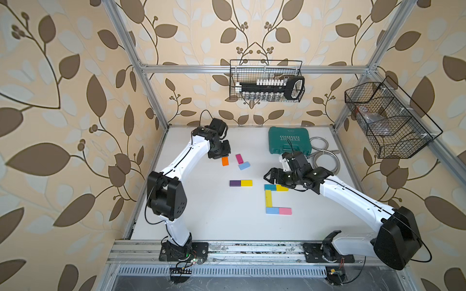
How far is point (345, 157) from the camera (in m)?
1.100
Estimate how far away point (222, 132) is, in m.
0.720
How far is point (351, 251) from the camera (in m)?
0.572
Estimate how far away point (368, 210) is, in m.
0.453
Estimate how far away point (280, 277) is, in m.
0.693
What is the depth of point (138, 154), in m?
0.963
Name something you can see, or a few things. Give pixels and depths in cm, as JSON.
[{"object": "pink block", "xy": [283, 211], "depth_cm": 85.2}, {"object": "teal block", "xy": [266, 187], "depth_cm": 95.4}, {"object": "long yellow block", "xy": [269, 193], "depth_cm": 91.9}, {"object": "large yellow block", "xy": [247, 182], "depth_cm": 94.6}, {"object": "coiled metal hose", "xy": [327, 159], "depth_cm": 104.7}, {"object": "black white tool in basket", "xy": [292, 87], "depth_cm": 85.2}]
